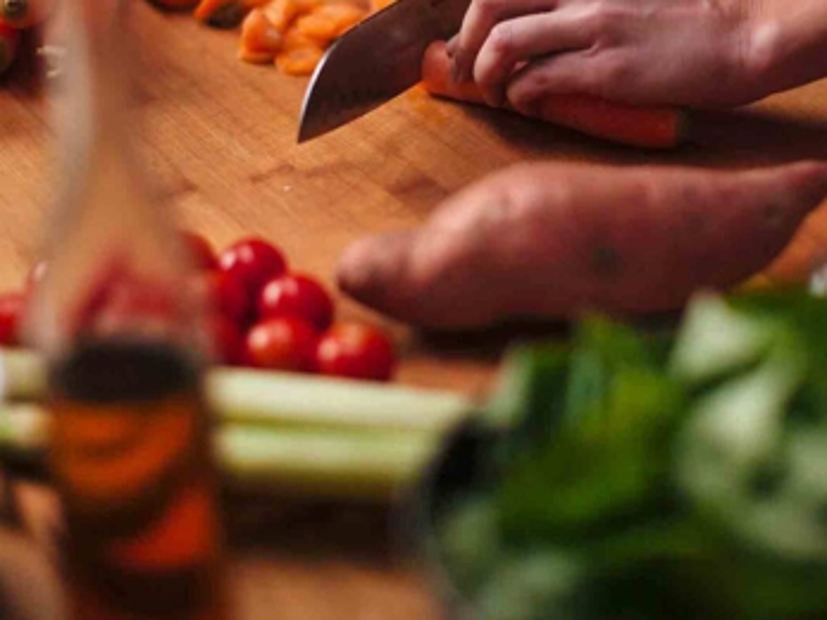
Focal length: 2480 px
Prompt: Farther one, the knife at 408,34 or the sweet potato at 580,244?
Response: The knife sits farther back.

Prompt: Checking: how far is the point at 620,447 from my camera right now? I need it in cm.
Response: Approximately 69.1 cm.

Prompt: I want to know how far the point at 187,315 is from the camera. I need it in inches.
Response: 27.7 in.

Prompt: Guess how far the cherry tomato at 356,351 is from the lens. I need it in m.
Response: Around 0.840 m.

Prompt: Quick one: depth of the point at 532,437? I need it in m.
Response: 0.721 m or so.

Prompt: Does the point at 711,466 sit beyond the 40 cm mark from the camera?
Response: Yep

